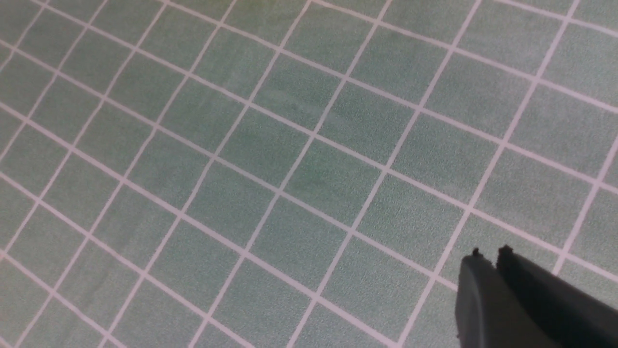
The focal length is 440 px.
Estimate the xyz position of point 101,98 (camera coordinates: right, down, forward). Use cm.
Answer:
(-14.8, -5.7, 30.0)

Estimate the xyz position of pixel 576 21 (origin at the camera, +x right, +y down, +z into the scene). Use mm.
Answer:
(143, -89, 243)

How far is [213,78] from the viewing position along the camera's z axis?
28.5 cm

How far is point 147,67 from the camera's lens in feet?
0.979

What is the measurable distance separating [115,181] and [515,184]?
0.237m

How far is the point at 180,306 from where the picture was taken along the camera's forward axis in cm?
24.9

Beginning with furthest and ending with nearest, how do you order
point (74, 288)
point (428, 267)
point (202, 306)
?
point (74, 288), point (202, 306), point (428, 267)

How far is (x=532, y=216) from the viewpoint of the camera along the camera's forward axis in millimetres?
221

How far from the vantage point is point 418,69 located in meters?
0.256

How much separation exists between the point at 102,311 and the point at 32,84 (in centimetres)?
17.7

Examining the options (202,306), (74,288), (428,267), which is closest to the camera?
(428,267)

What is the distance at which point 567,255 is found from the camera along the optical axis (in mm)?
213

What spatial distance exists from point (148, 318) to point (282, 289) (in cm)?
8.0

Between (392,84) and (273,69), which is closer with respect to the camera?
(392,84)

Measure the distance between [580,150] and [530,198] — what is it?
3.6cm

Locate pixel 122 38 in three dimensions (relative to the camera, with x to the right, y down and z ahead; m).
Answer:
(-0.138, -0.101, 0.310)

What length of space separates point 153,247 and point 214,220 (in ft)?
0.132

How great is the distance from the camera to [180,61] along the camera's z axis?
11.57 inches

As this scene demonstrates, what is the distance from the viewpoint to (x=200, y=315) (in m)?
0.245

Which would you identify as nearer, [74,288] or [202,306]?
[202,306]

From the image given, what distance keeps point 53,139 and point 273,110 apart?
15.7 cm

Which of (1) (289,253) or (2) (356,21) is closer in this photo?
(1) (289,253)

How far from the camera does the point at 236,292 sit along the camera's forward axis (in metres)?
0.244
